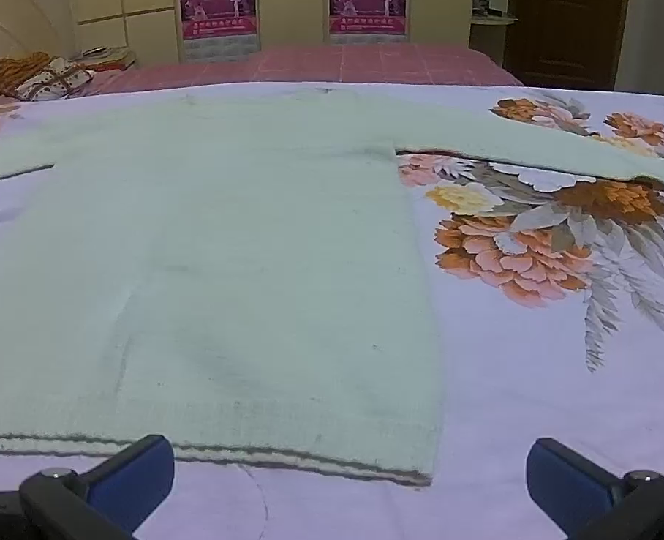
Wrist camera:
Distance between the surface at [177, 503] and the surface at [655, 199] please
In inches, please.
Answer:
19.8 inches
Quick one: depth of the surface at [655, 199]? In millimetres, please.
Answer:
478 millimetres
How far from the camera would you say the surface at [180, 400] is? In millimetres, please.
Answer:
279 millimetres
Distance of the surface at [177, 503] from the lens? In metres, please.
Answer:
0.228 metres
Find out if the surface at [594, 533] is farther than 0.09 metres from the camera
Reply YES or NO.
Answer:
NO
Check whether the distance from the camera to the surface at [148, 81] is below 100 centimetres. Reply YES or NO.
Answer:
NO
